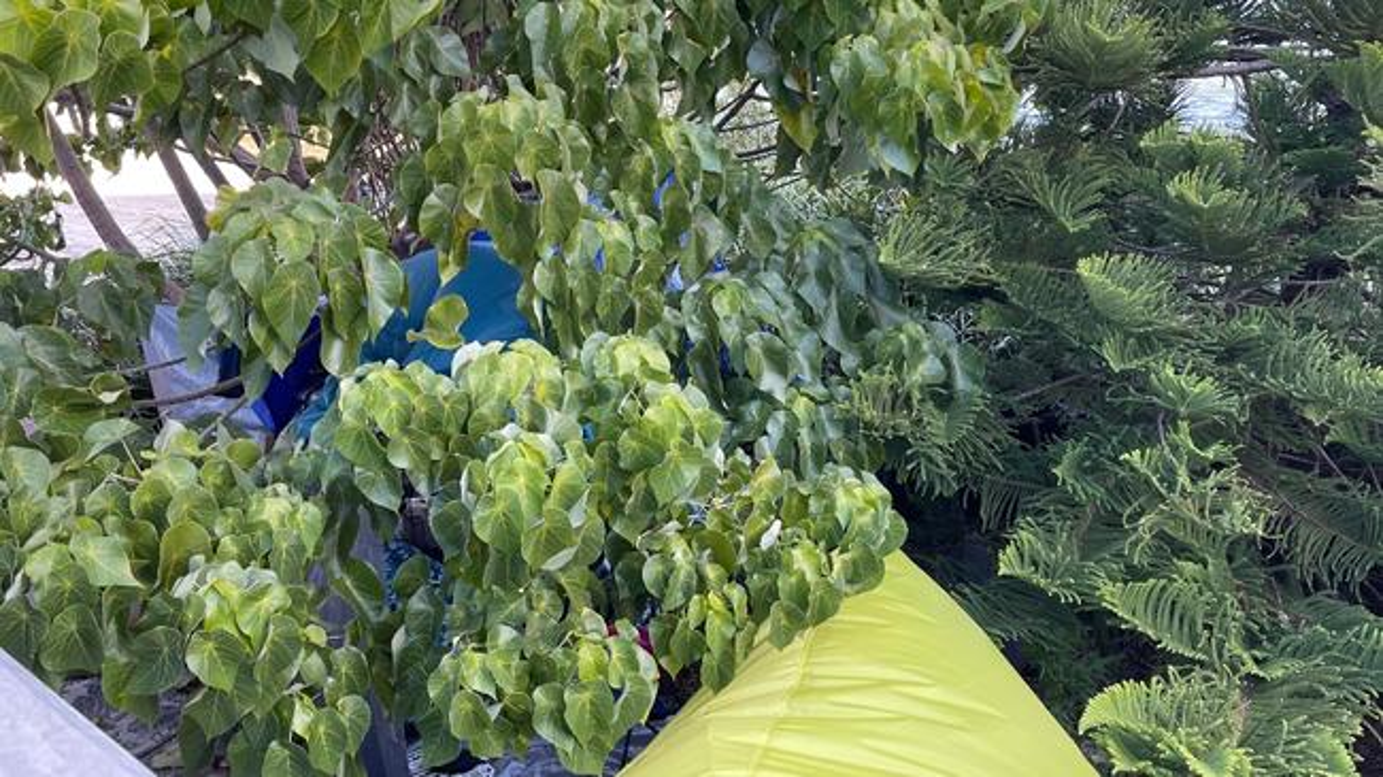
For a 0.26 m opening, is the green leaf cluster at <290, 279> narrow enough? Write 1 for yes and 0 for no. 0
Which is at a greater distance from the camera, the green leaf cluster at <290, 279> or the blue tarp at <426, 290>? blue tarp
Is the thin tree trunk at <94, 201>'s width under 0.11 m? Write 1 for yes and 0 for no. 1
